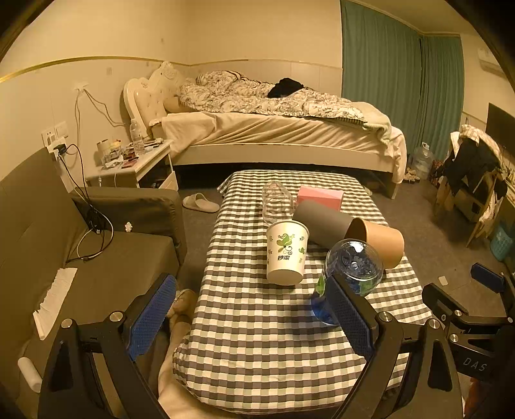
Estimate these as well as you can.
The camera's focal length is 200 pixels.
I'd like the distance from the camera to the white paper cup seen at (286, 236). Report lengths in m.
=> 0.289m
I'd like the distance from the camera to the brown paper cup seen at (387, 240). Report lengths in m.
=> 0.258m
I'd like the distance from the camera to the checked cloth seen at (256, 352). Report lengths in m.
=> 0.212m
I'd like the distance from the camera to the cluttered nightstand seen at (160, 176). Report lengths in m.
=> 1.292m
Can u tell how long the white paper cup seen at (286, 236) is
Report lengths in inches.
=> 3.9in
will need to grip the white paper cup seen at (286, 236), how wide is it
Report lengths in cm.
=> 5.7cm
